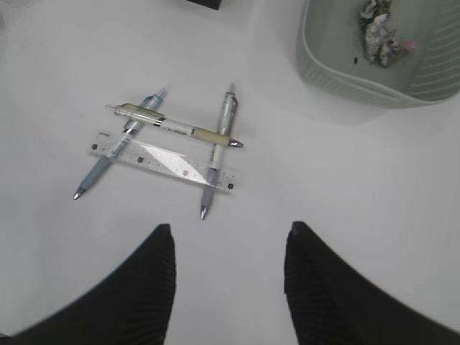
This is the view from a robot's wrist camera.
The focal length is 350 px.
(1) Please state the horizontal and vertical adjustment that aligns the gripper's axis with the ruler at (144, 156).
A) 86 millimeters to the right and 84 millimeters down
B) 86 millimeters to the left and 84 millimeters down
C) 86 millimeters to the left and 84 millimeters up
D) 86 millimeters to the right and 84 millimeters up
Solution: B)
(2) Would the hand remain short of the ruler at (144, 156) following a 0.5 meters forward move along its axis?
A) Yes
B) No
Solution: B)
